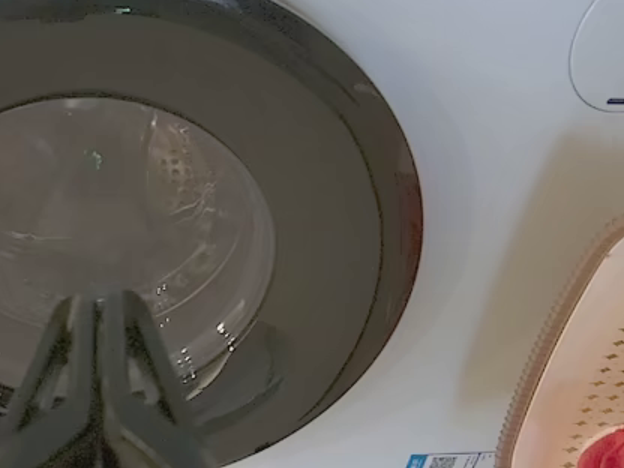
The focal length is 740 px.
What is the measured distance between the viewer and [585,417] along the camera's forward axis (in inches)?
24.50

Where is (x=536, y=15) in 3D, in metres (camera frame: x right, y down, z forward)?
(0.147, -0.148, 0.551)

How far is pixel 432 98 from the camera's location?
561 millimetres

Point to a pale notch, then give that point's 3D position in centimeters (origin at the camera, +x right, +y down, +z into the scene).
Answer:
(245, 372), at (-5.7, 11.9, 63.7)

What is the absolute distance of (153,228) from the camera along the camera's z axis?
0.58 metres

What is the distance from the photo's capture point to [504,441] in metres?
0.62

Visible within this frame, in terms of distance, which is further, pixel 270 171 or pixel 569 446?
pixel 569 446

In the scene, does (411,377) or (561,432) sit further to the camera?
(411,377)

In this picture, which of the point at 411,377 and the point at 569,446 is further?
the point at 411,377

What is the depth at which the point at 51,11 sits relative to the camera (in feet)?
1.30

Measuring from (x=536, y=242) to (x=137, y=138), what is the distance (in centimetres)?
33.7

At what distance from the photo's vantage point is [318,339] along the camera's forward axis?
0.61 meters

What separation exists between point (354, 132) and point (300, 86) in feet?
0.17

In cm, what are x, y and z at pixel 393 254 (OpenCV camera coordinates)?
(5.5, 1.5, 57.2)

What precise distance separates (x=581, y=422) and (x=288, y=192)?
0.28m

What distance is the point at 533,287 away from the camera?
694 millimetres

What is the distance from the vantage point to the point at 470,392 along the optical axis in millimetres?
748

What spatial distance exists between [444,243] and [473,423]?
0.732 ft
